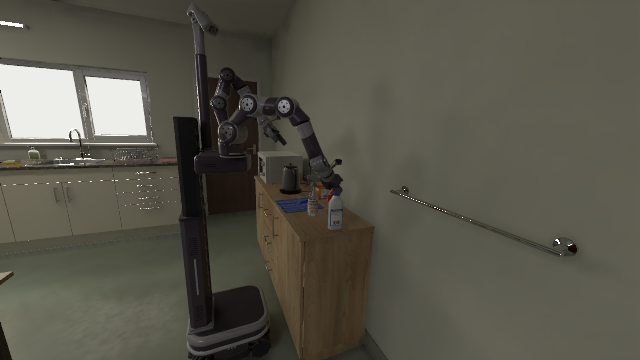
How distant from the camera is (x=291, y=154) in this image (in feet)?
7.650

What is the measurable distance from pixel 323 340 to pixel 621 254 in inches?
51.93

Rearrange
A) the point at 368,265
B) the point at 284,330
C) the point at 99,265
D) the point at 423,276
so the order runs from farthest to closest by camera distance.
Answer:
the point at 99,265 → the point at 284,330 → the point at 368,265 → the point at 423,276

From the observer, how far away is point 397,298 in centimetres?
120.7

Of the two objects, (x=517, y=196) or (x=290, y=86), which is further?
(x=290, y=86)

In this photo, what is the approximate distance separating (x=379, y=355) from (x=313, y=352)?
0.384m

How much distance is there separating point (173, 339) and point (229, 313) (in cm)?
46.2

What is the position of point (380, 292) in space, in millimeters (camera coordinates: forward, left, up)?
(1339, -346, -644)

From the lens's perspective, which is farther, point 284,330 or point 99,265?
point 99,265

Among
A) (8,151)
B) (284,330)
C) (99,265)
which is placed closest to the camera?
(284,330)

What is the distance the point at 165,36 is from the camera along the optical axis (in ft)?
9.611

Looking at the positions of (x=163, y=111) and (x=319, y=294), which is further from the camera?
(x=163, y=111)

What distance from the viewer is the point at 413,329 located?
43.88 inches

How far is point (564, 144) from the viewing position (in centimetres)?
59.1

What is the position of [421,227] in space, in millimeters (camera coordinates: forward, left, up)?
(1033, -449, -210)

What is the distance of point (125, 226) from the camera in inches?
105.57

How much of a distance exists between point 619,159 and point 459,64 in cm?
51.1

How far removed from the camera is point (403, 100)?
1089 mm

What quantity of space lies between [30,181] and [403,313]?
3.507m

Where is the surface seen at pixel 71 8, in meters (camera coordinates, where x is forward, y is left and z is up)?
(2.564, 2.725, 1.881)

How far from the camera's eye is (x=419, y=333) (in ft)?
3.546

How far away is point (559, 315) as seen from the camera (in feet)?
2.030

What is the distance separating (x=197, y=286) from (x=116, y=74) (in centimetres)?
309.4
